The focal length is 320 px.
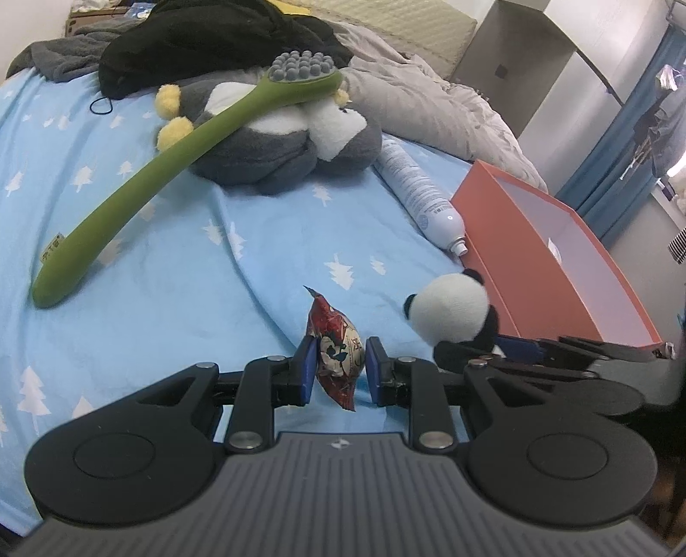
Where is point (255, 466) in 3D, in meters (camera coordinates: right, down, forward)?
(-0.016, 0.036, 0.052)

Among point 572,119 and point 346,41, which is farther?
point 572,119

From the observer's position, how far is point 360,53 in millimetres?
891

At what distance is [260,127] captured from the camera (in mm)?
326

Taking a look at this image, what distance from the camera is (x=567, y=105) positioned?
1493mm

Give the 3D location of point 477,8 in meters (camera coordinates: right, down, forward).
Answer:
(0.873, -1.732, 1.389)

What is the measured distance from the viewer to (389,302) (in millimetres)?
335

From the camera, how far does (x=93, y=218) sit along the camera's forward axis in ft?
0.677

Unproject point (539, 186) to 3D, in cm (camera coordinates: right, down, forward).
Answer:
(68.5, -31.7, 94.4)

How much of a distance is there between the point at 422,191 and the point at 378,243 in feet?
0.393

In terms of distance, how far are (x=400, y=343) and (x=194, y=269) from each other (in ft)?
0.673

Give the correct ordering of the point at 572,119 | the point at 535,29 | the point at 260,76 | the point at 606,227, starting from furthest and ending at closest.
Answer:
the point at 606,227 > the point at 572,119 > the point at 535,29 > the point at 260,76

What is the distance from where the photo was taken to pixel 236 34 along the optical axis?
1.399 feet

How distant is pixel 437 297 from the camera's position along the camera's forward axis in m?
0.219

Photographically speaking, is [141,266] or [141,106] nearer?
[141,266]

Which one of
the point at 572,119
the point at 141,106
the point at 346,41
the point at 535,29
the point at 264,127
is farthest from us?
the point at 572,119

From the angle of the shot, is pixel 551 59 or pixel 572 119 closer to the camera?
pixel 551 59

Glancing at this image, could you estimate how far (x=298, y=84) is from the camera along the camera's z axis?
1.102 ft

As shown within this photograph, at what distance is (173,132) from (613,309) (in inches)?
28.48

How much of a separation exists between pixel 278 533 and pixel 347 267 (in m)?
0.314

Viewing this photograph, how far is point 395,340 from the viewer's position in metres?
0.304

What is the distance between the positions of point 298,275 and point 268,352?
89 millimetres

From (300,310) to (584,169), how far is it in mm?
2624
